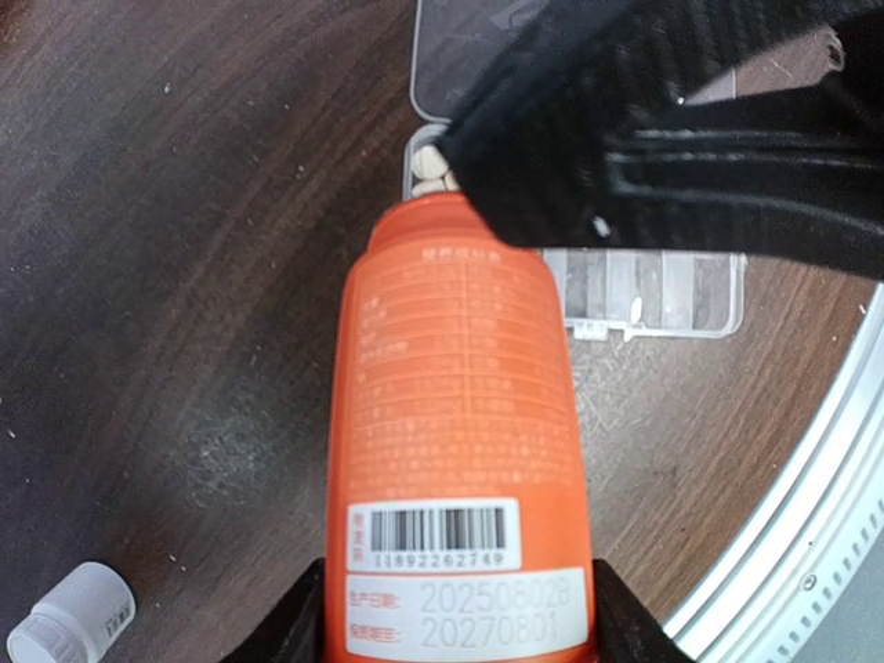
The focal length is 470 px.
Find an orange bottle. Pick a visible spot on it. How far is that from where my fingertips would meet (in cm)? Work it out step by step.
Where the fingertips would meet: pixel (459, 587), depth ≈ 9.3 cm
Orange bottle: pixel (462, 555), depth ≈ 6.3 cm
Ahead = object depth - fingertip depth = 6.3 - 9.3 = -3.0 cm
Right of the fingertips ≈ 0.0 cm
Down from the fingertips ≈ -2.3 cm
Total distance = √(ahead² + right² + down²) = √((-3.0)² + 0.0² + (-2.3)²) = 3.8 cm
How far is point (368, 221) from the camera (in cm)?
15.4
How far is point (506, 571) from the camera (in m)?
0.063
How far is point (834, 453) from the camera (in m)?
0.189
